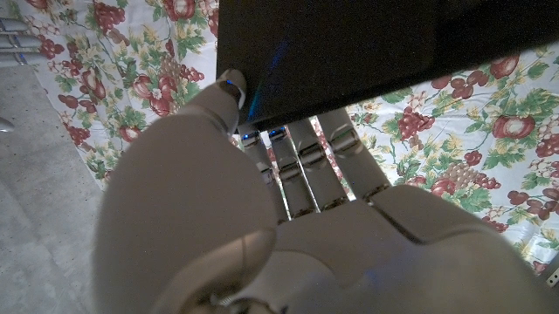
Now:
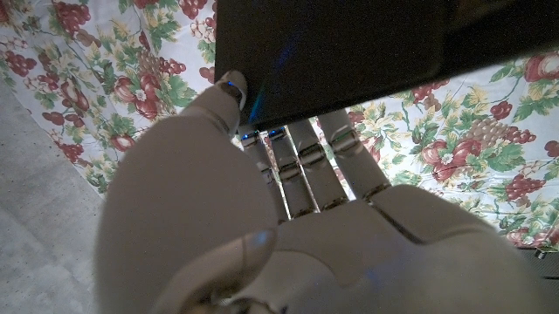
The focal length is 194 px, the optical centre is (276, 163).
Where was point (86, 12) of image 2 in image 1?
[122, 15]
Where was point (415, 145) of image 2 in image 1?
[399, 177]
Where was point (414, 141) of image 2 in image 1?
[398, 174]
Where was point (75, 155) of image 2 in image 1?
[80, 139]
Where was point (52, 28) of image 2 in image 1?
[87, 22]
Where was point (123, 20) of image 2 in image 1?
[154, 27]
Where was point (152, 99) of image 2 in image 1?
[166, 99]
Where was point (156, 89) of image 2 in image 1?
[172, 91]
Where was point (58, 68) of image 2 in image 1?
[84, 57]
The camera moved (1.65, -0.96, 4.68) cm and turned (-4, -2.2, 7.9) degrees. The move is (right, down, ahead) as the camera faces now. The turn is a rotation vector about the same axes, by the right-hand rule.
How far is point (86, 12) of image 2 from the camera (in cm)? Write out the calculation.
In image 1: (122, 15)
Lens distortion: small, but non-square pixels can throw off triangulation
Depth by eye ≈ 50.2 cm
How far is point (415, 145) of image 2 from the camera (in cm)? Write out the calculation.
In image 1: (399, 177)
Lens distortion: small
Without the rotation = (399, 177) rotated by (4, 2.2, -7.9) degrees = (410, 146)
Parallax in x = 410 - 415 = -5 px, too small to triangulate
Depth by eye ≈ 53.4 cm
